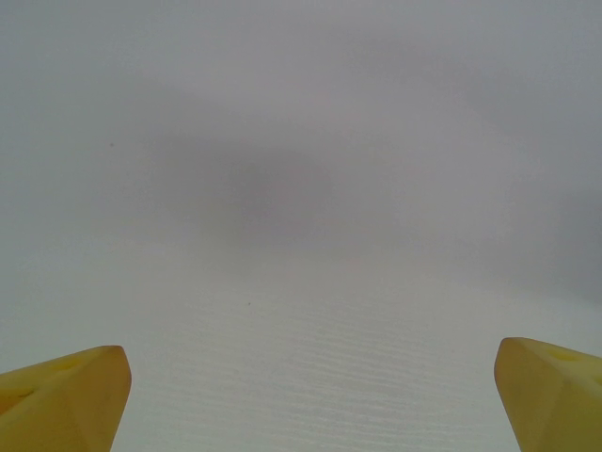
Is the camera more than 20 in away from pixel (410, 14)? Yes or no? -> No
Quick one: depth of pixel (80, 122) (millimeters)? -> 258 mm
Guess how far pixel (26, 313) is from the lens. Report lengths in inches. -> 9 in
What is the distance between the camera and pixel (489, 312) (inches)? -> 10 in
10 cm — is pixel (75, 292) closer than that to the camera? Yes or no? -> No
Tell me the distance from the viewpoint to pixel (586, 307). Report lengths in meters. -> 0.27 m
